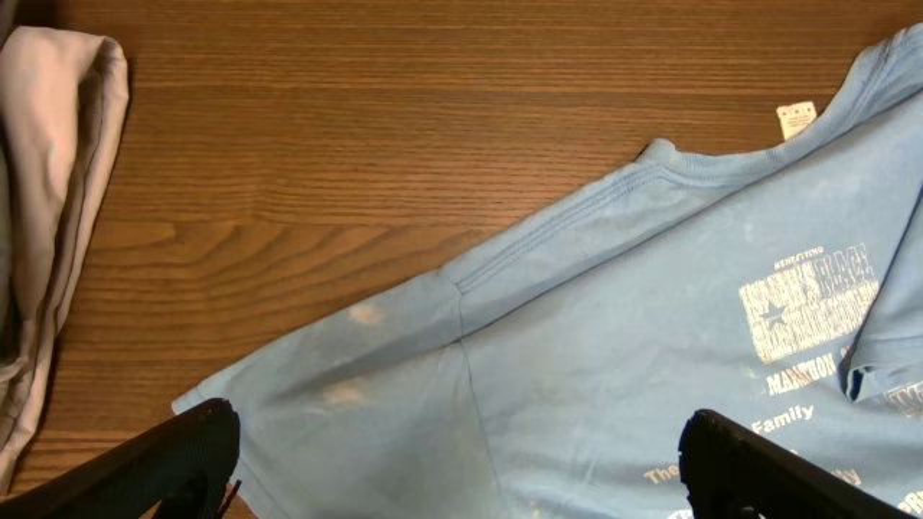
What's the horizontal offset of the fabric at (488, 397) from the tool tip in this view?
Right by 1.5 cm.
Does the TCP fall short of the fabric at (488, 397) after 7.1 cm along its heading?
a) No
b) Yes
b
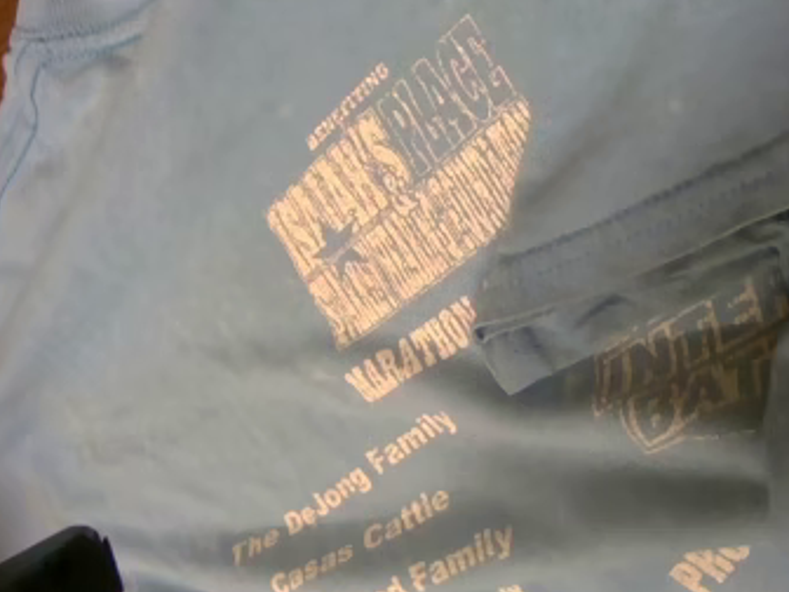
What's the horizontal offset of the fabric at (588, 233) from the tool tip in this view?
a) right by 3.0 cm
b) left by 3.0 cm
a
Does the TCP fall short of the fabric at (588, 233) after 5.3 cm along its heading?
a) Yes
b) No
a
